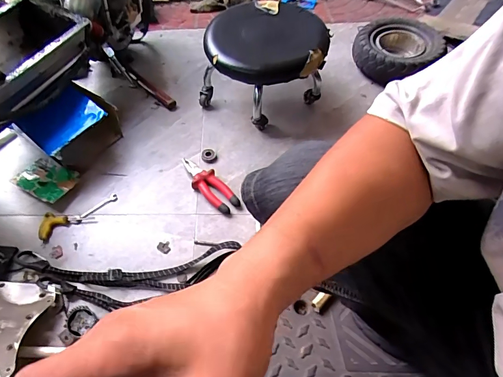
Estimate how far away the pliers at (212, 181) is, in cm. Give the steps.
Opposite edges: (182, 159), (230, 213)
Actual size parallel to the image plane ≈ 18.1 cm
Size in pixels = sqrt((230 - 182)^2 + (213 - 159)^2) = 72 px
Focal length ≈ 360 px
Depth = focal length * actual size / size in pixels = 360 * 18.1 / 72 = 90.5 cm
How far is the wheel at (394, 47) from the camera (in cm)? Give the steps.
Opposite edges: (358, 69), (434, 28)
Actual size parallel to the image plane ≈ 26.4 cm
Size in pixels = sqrt((434 - 358)^2 + (69 - 28)^2) = 86 px
Depth = focal length * actual size / size in pixels = 360 * 26.4 / 86 = 110.5 cm
